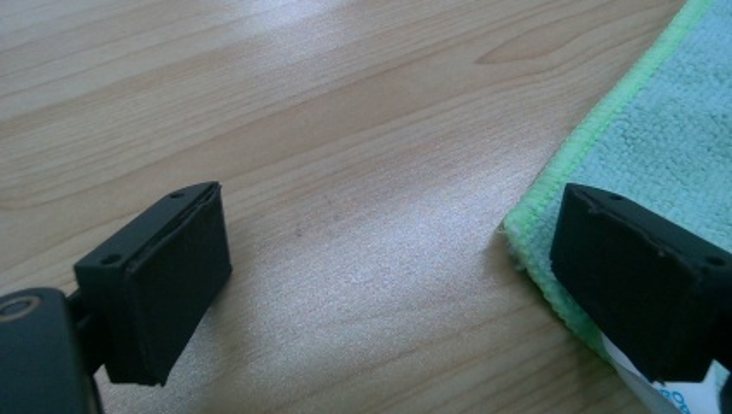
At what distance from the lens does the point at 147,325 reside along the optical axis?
0.061 meters

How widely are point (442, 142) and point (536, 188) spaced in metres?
0.031

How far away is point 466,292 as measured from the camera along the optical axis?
0.096m

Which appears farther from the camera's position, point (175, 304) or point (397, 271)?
point (397, 271)

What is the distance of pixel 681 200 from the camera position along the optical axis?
3.88 inches

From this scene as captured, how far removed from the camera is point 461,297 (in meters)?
0.095

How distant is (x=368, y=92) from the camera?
12.3 cm

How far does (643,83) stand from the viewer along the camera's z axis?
12.2 cm

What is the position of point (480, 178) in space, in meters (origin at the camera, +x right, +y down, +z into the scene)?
(0.034, -0.008, 0.110)

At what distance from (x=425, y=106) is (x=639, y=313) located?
0.080 meters

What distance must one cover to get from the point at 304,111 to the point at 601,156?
8.8 centimetres

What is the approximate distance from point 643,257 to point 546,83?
0.079 m

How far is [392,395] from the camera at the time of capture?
0.085 metres

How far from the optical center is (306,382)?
0.282 feet

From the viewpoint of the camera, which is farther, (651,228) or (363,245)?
(363,245)

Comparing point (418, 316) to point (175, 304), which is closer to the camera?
point (175, 304)

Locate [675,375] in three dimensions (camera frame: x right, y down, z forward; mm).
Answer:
(53, 29, 64)

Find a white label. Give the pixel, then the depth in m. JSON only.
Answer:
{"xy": [665, 392], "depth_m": 0.076}
